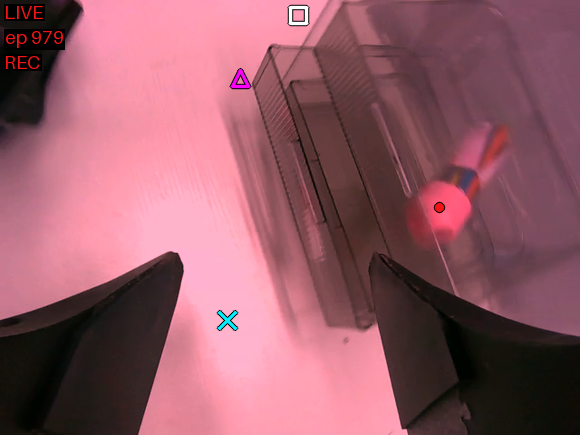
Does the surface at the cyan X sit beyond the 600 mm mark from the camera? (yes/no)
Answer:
no
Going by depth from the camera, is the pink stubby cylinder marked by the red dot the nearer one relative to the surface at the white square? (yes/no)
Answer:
yes
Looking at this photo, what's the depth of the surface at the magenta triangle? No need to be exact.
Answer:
The range from the camera to the surface at the magenta triangle is 402 mm.
